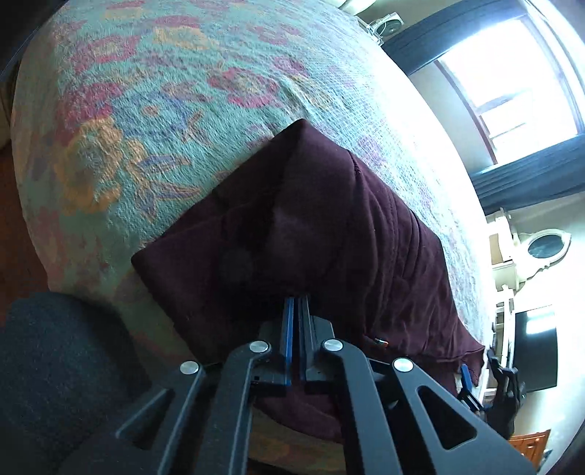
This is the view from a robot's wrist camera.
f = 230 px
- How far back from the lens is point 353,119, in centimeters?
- About 27.8 cm.
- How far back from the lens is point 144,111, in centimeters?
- About 11.1 cm.
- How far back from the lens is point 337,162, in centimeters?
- About 13.7 cm.
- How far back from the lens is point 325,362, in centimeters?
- About 6.9 cm.
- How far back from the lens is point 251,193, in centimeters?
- About 13.6 cm.
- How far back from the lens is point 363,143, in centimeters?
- About 26.8 cm.
